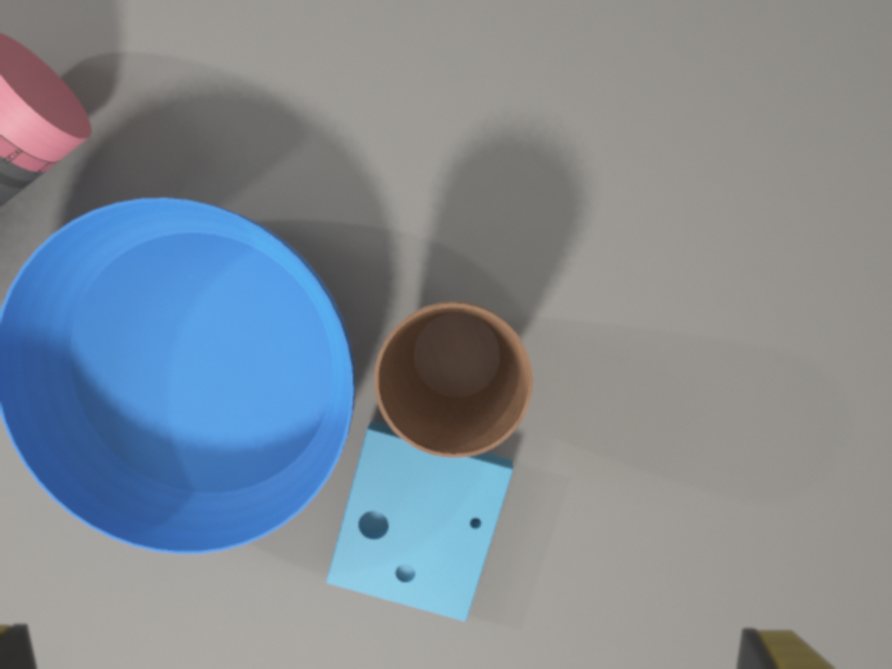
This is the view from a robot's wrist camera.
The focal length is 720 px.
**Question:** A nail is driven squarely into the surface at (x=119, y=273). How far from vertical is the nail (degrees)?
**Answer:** 0 degrees

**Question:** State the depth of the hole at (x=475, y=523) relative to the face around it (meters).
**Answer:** 0.008m

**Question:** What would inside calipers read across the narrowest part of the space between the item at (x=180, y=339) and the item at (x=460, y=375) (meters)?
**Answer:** 0.012m

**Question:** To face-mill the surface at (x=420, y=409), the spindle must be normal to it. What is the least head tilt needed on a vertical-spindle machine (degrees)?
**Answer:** 77 degrees

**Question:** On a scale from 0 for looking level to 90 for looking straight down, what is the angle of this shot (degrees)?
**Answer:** 79 degrees

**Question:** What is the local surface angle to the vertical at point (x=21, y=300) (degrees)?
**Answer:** 7 degrees

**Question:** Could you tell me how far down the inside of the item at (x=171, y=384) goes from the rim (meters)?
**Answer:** 0.030m

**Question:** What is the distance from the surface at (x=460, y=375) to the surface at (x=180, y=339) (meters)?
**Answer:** 0.121m

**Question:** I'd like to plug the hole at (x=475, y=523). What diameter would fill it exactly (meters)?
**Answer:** 0.005m

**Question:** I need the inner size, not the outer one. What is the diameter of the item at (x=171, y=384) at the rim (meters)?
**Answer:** 0.140m

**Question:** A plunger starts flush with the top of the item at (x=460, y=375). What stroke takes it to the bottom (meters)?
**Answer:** 0.046m

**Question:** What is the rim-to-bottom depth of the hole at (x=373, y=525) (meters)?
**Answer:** 0.007m

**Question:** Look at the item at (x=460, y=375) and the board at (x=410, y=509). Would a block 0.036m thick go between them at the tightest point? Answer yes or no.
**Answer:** no

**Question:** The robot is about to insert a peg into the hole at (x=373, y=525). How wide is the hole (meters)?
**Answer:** 0.013m

